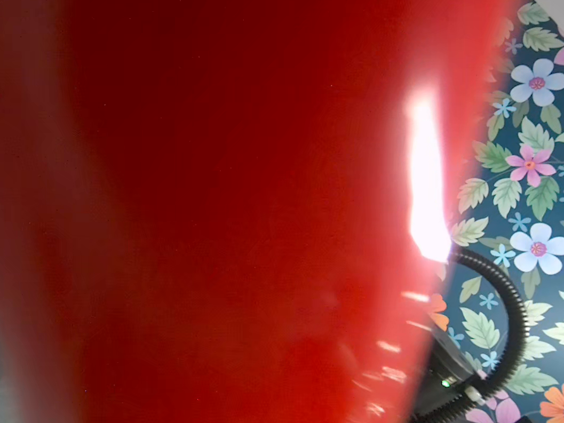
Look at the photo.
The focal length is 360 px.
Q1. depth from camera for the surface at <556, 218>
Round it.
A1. 77 cm

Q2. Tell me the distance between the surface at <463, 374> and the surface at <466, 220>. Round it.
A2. 59 cm

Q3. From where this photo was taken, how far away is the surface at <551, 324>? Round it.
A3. 75 cm

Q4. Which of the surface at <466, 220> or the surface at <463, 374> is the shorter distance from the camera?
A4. the surface at <463, 374>

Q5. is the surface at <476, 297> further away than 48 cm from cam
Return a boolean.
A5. true

